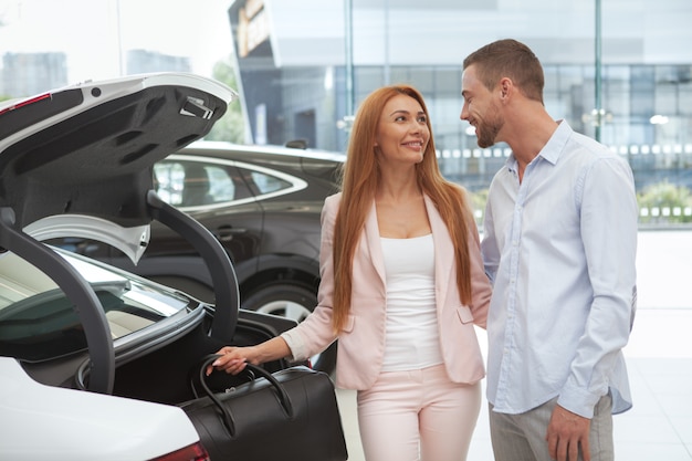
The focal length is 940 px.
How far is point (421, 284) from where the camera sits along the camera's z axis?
7.72 feet

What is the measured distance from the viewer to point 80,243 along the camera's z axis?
491 cm

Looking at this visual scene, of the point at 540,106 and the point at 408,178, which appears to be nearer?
the point at 540,106

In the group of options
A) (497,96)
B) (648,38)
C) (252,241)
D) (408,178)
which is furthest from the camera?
(648,38)

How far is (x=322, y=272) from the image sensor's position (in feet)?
7.98

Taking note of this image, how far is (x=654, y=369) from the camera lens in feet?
17.7

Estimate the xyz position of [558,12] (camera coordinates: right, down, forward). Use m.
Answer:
(1.95, -2.00, 8.59)

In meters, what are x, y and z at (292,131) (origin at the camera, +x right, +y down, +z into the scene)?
(-0.51, -0.94, 8.86)

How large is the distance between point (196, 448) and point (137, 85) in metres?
0.68

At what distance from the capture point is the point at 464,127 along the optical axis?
8766 mm

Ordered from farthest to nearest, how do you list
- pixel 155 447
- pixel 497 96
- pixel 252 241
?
1. pixel 252 241
2. pixel 497 96
3. pixel 155 447

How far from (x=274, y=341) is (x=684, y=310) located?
5.90 meters

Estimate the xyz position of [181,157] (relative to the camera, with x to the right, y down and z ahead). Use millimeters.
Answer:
(-889, -395, 5070)

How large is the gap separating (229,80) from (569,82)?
316cm

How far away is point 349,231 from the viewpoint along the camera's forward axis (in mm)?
2365

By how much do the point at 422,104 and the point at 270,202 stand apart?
246 centimetres

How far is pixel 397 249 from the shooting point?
92.7 inches

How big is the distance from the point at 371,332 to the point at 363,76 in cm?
664

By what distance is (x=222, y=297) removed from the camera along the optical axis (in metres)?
2.49

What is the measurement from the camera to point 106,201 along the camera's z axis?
2.35 meters

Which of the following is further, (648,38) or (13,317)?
(648,38)

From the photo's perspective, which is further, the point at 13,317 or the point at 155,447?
the point at 13,317

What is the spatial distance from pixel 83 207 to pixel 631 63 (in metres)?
7.28
